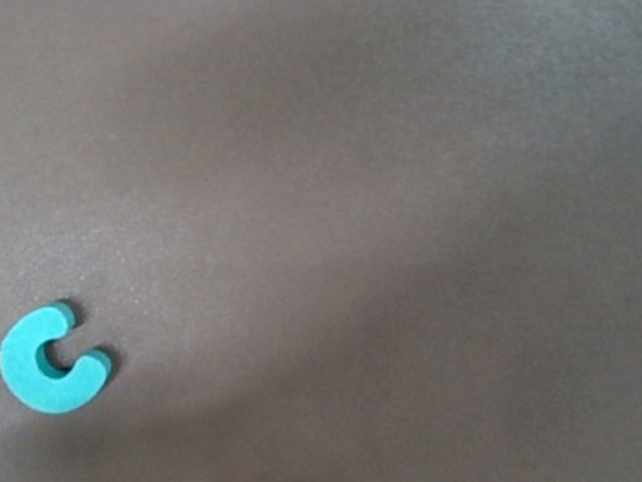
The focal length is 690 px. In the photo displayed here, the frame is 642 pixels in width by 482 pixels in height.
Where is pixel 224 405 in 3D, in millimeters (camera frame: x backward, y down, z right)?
(-164, 40, -24)

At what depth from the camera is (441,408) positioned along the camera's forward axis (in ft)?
0.556

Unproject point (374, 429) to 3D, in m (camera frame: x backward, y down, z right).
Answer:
(-0.168, 0.047, 0.013)

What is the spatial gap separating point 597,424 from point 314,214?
88 mm

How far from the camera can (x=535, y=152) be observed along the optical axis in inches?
6.64

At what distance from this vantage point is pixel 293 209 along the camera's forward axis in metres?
0.163

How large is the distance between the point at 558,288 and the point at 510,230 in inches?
0.73

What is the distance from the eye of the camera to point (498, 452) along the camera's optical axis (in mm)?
172

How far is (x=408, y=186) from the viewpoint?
0.544 ft

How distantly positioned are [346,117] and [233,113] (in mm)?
26

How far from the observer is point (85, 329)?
16.0 centimetres

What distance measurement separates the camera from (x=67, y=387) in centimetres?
15.3

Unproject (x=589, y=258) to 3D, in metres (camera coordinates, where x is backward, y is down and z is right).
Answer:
(-0.171, 0.005, 0.064)

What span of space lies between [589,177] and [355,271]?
5.9 centimetres

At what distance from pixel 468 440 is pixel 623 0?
108mm

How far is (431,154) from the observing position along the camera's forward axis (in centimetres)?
16.6

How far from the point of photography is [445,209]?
0.167 meters

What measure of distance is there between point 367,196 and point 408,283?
0.023 metres
